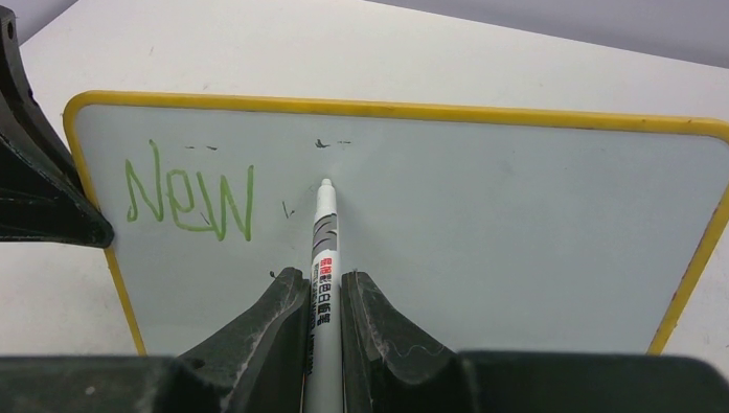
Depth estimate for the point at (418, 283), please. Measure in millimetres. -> About 236 millimetres.
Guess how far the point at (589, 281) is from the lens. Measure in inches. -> About 8.7 inches.
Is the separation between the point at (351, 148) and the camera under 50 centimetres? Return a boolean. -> True
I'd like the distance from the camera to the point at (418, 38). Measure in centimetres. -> About 57.2 centimetres.
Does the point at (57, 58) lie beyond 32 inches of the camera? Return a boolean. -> False
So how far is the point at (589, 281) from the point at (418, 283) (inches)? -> About 3.2 inches.
